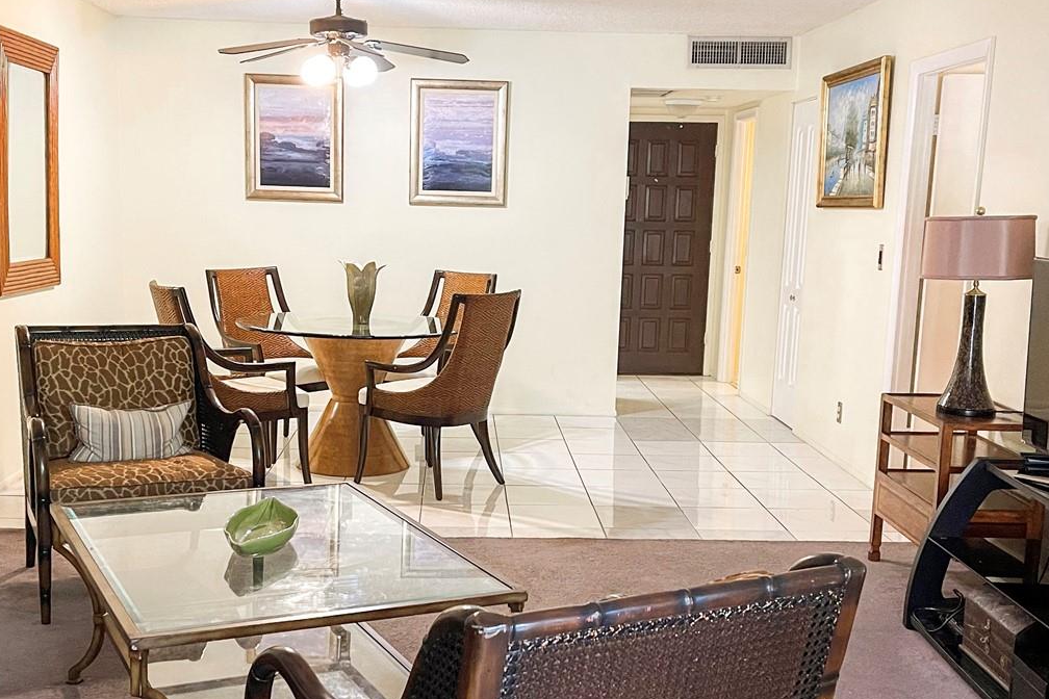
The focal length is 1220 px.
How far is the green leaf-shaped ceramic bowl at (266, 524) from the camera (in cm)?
299.4
